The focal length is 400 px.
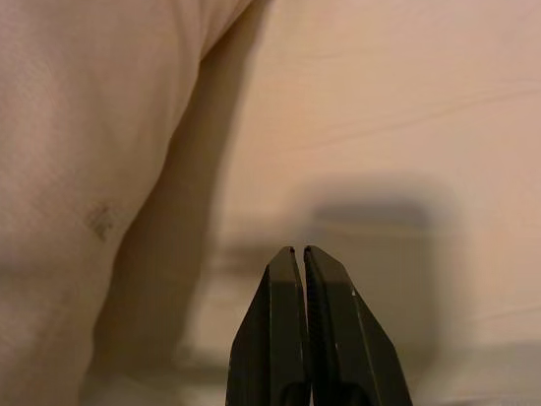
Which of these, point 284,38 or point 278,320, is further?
point 284,38

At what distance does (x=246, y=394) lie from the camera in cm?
6.5

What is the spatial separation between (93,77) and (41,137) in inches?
0.83

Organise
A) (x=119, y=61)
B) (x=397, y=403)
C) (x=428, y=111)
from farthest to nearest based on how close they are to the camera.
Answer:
(x=428, y=111) > (x=119, y=61) > (x=397, y=403)

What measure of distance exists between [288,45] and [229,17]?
1.30 inches

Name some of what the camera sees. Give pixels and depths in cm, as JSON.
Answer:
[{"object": "pillow", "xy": [48, 175], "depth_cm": 8.3}]

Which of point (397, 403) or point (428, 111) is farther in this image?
point (428, 111)

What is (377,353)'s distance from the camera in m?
0.073

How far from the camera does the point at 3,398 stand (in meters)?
0.073

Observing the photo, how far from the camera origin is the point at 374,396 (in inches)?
2.57

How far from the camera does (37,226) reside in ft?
0.266

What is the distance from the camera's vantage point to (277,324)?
0.075 meters

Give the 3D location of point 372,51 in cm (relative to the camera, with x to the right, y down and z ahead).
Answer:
(4.7, -6.9, 18.5)

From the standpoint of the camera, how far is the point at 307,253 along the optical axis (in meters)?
0.104

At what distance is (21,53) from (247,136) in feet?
0.342

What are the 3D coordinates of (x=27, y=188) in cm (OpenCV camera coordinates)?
(-5.0, -0.3, 8.0)

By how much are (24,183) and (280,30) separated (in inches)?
5.91

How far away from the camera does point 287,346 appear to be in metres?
0.071
